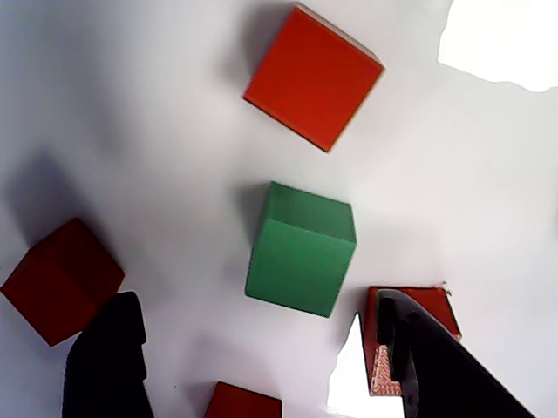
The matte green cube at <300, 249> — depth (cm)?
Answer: About 10.6 cm from the camera.
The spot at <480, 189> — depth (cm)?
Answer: About 11.8 cm from the camera.
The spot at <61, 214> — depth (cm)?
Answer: About 12.0 cm from the camera.
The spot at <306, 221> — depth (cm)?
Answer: About 10.7 cm from the camera.
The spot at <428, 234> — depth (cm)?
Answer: About 12.3 cm from the camera.
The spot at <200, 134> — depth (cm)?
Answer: About 11.3 cm from the camera.
